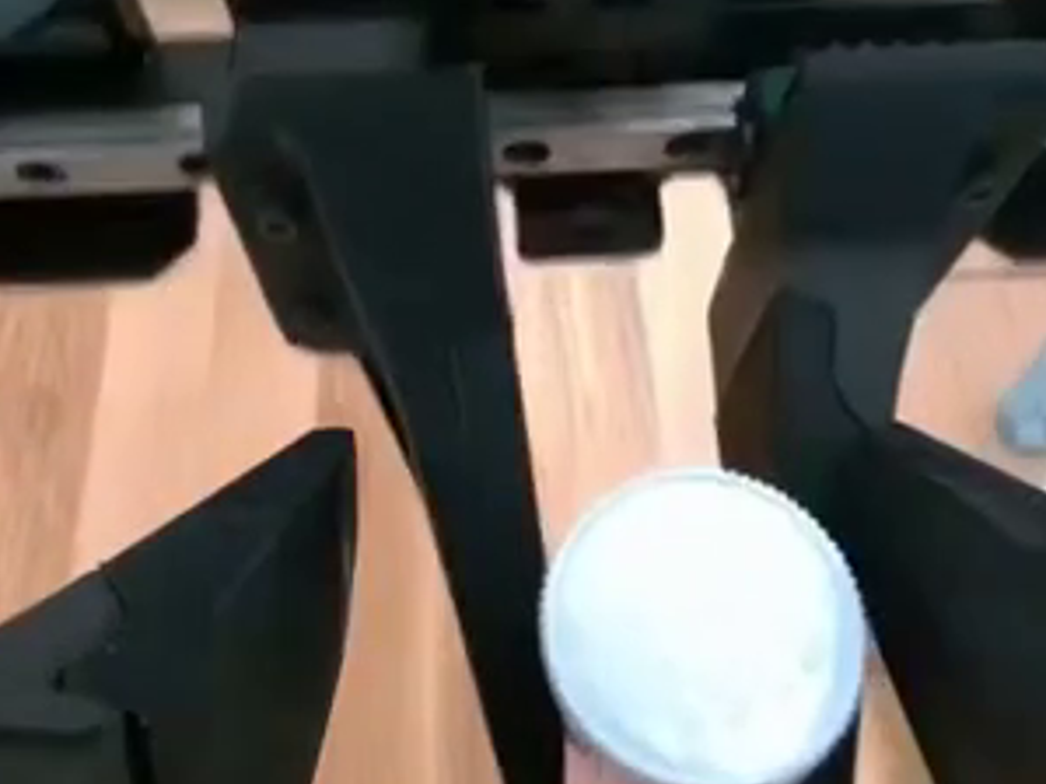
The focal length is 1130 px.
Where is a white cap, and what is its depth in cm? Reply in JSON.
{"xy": [697, 603], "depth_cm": 9.4}
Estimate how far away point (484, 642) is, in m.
0.109
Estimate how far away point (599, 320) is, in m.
0.461
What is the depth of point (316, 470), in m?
0.093
